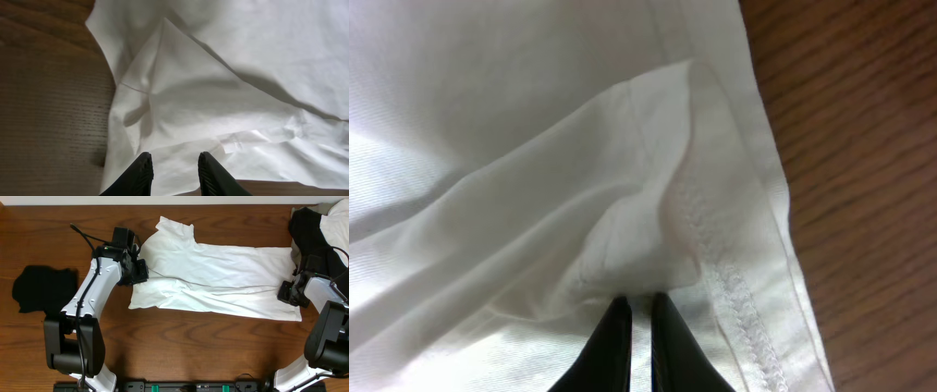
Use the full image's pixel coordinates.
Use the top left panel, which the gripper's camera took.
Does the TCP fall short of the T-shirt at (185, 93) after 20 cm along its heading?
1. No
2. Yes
1
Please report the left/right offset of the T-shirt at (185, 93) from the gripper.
right by 10 mm
